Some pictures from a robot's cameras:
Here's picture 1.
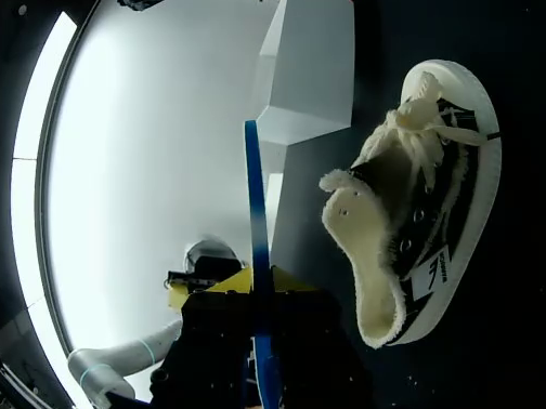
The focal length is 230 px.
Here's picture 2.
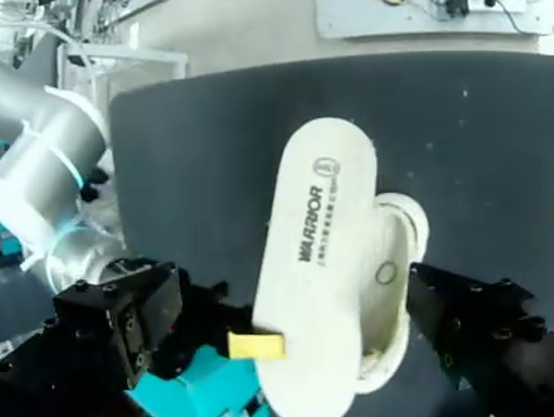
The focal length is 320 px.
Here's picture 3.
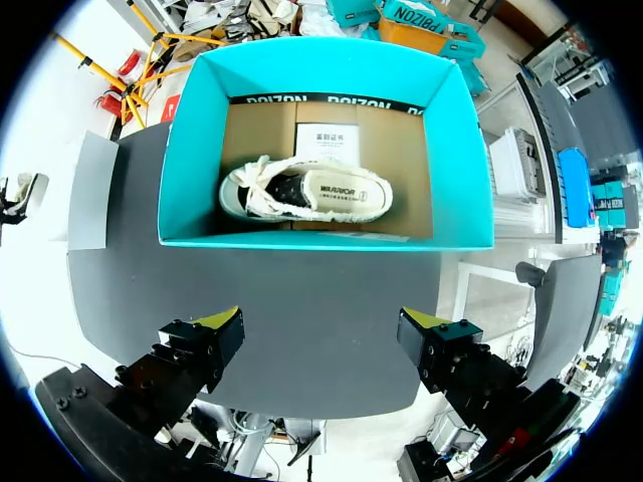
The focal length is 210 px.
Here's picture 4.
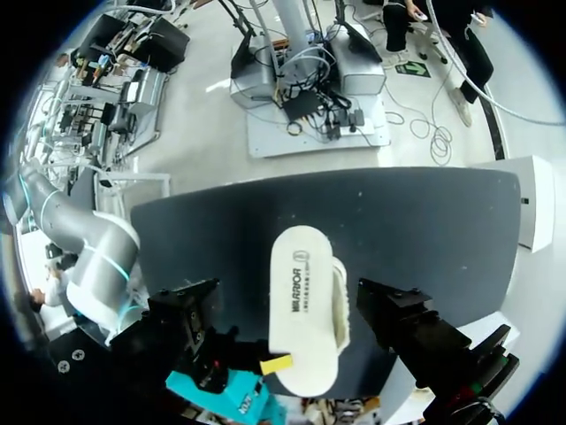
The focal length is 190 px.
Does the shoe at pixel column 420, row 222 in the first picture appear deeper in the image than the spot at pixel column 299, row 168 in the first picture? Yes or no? No.
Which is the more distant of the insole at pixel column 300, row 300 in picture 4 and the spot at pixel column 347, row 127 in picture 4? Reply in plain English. The spot at pixel column 347, row 127 in picture 4 sits farther back.
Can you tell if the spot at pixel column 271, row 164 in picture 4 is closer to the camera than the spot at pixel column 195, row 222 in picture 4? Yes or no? No.
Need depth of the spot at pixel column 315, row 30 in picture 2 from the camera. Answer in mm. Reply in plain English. About 1023 millimeters.
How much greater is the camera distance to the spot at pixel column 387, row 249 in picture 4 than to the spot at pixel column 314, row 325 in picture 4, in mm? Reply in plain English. My estimate is 116 millimeters.
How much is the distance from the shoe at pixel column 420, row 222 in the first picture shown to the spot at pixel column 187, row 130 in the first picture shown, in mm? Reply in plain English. The distance is about 1560 millimeters.
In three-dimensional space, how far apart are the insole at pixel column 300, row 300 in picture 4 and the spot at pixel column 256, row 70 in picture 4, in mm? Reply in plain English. Looks like 991 millimeters.
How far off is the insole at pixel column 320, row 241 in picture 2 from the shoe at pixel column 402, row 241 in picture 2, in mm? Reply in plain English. Roughly 136 millimeters in a straight line.
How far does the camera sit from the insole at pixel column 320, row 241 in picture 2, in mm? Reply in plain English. Looks like 205 millimeters.
